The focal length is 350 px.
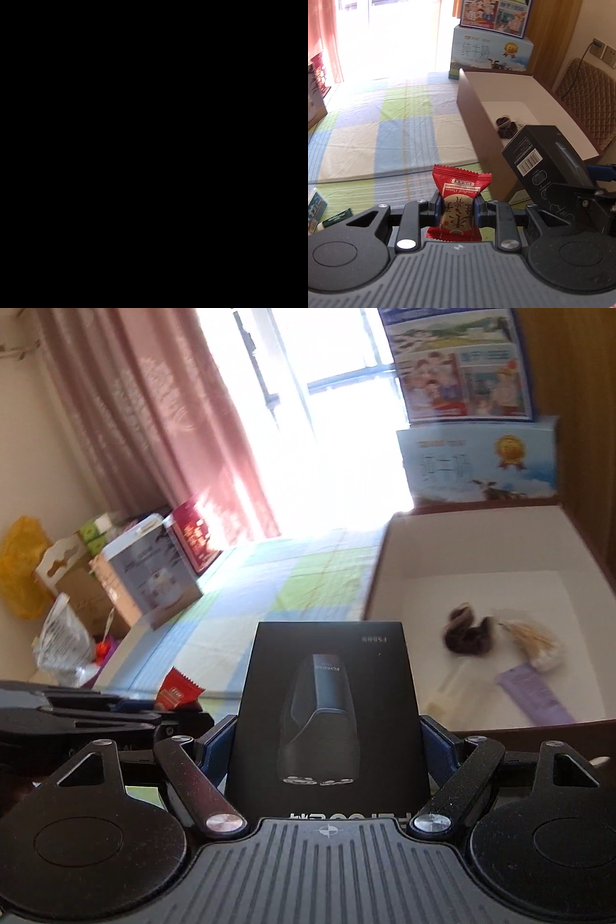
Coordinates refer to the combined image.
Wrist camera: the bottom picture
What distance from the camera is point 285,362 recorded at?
133.8 centimetres

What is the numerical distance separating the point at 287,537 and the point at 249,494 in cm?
92.0

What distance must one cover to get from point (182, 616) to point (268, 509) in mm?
1060

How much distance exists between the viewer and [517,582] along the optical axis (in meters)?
0.435

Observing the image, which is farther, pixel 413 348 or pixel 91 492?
pixel 91 492

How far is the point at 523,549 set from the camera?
1.396ft

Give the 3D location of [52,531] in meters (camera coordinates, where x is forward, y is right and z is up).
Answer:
(1.587, -1.446, 0.493)

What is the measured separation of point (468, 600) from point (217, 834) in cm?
45.8

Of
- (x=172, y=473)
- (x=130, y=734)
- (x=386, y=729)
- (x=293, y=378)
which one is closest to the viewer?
(x=386, y=729)

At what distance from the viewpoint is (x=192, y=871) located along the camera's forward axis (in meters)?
0.042

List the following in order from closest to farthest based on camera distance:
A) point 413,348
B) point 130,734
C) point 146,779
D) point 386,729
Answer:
point 146,779 → point 386,729 → point 130,734 → point 413,348

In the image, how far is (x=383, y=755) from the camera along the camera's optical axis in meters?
0.115

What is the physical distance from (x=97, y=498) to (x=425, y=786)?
2364 mm

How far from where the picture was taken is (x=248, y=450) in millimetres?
1440

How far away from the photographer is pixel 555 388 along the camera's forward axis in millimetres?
432

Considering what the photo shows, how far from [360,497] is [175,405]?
104.1cm

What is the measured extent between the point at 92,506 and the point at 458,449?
2148 millimetres

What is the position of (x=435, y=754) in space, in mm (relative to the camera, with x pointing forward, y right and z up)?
(107, 42, -46)

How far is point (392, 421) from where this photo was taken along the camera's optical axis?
4.747 ft

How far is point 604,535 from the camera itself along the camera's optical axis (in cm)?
57.5

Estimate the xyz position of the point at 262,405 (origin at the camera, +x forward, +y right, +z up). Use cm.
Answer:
(143.6, -22.5, 98.0)

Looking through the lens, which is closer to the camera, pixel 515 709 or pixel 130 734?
pixel 130 734

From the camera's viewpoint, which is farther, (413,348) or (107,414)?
(107,414)
